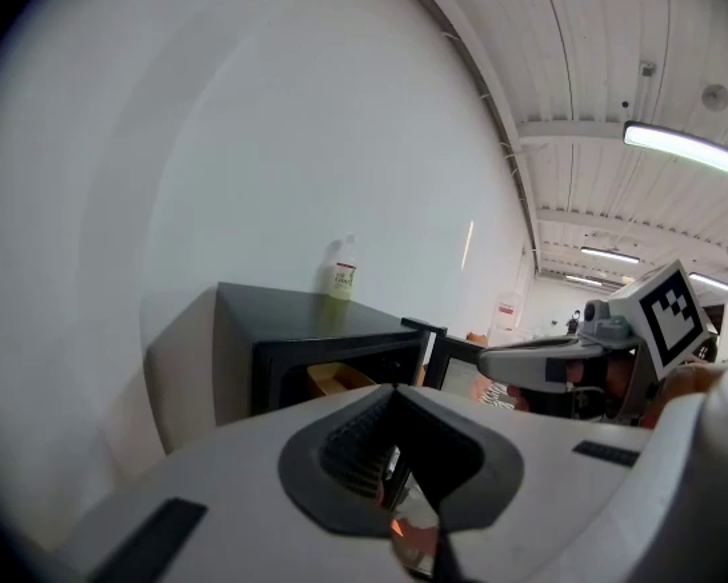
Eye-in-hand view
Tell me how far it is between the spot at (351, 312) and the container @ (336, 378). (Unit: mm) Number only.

163

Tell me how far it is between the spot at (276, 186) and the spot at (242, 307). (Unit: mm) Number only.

342

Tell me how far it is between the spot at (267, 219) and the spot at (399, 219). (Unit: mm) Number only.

502

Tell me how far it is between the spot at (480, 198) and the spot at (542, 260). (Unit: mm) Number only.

4523

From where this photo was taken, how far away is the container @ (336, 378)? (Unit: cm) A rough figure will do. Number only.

46

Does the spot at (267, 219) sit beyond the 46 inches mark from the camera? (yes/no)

no

